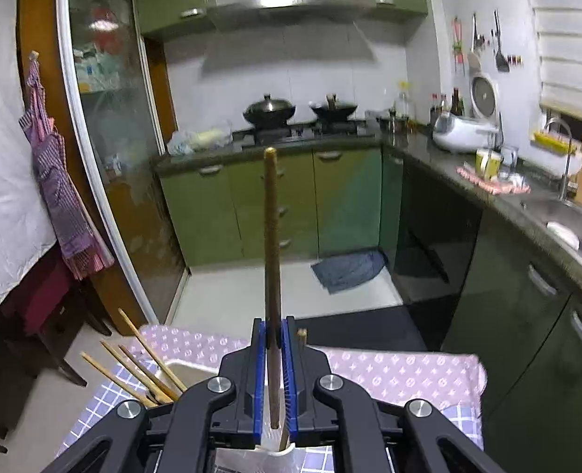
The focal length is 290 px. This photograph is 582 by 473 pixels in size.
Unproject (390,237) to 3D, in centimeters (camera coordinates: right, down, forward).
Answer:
(58.1, 0.0, 161.3)

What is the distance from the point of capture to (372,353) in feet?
1.364

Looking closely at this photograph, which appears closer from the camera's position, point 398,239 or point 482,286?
point 482,286

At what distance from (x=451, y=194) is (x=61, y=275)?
1.725m

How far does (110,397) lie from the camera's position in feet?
1.159

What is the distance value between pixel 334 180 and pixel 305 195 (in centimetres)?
18.8

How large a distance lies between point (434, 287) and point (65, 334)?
2.035 metres

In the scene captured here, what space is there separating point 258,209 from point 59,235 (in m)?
1.082

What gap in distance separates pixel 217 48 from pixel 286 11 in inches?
22.32

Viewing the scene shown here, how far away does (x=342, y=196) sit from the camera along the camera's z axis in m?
1.657

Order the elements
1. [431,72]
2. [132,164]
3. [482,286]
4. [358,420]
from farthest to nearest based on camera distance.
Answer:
[431,72]
[132,164]
[482,286]
[358,420]

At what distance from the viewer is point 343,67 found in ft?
5.750

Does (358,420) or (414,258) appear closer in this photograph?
(358,420)

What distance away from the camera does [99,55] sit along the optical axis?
90.1cm

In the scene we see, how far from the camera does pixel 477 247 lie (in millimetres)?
788

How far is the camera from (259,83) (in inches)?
69.66

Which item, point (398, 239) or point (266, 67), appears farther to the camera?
point (266, 67)

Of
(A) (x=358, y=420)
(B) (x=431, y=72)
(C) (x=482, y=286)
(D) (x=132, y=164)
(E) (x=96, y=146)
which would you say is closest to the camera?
(A) (x=358, y=420)

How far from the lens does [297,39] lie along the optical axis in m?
1.638

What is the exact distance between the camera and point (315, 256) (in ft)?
6.121

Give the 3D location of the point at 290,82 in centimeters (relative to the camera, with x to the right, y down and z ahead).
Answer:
(1.1, -106.4, 178.2)

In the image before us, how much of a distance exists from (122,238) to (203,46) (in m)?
1.424

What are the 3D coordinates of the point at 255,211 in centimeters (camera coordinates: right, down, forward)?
(-20.2, -14.6, 166.5)
